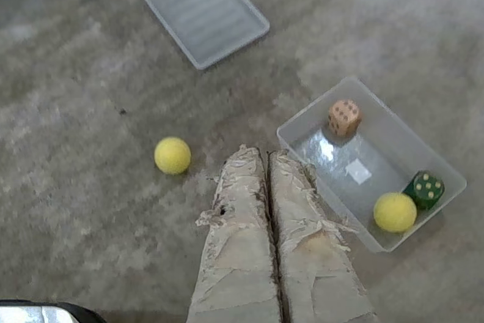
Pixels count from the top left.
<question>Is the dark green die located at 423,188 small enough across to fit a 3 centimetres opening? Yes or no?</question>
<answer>no</answer>
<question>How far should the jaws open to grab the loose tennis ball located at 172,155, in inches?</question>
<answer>I'd estimate 2.6 inches.</answer>
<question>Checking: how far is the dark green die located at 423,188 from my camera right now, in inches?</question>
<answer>Somewhere near 25.0 inches.</answer>
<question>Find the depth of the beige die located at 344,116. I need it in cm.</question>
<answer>Looks like 69.4 centimetres.</answer>
